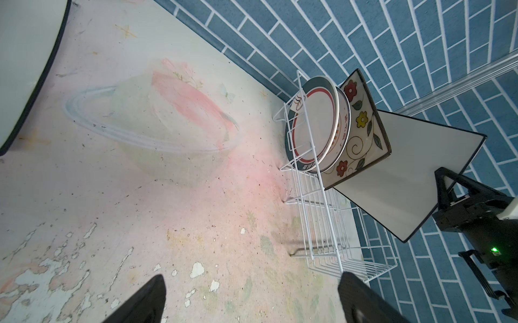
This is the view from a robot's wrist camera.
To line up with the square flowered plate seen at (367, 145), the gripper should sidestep right.
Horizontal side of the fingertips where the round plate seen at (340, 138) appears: right
